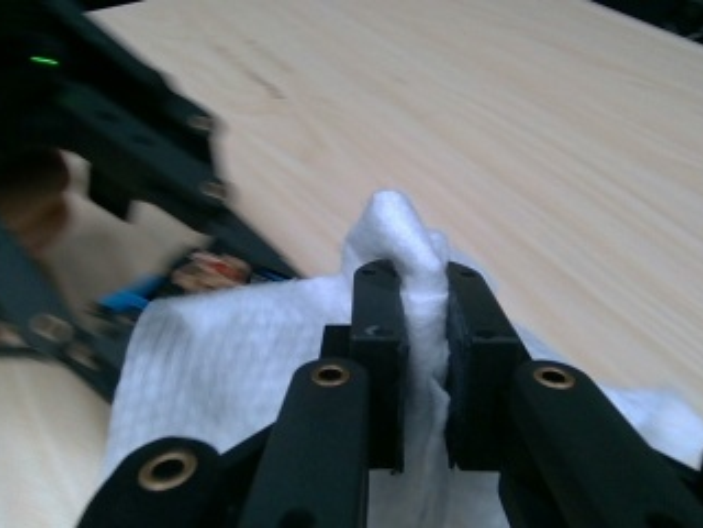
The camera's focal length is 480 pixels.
- I want to know how far the wipe at (264,364) is from the point at (190,148). Measure in inches.
- approximately 3.4 inches
- Check whether the distance from the camera to the wipe at (264,364) exceeds 8.7 inches.
- no
- Find which of the point at (622,128) and the point at (576,383) lies farther from the camera.
- the point at (622,128)
- Less than 20 inches between the lens and the point at (363,82)?
- yes
- Which is nearest the camera out of the point at (190,148) and the point at (589,25)?
- the point at (190,148)
- I'd like to know the distance between the point at (576,383) and the point at (473,234). Measure in inches.
- approximately 6.9 inches
